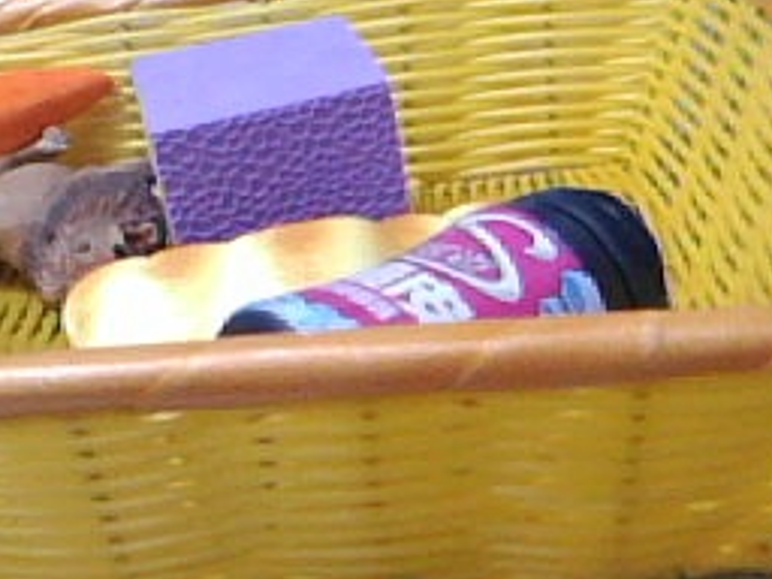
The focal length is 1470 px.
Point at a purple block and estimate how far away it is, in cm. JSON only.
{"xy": [269, 122], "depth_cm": 34.8}
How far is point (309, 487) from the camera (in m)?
0.223
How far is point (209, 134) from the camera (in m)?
0.346
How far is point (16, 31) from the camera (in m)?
0.465
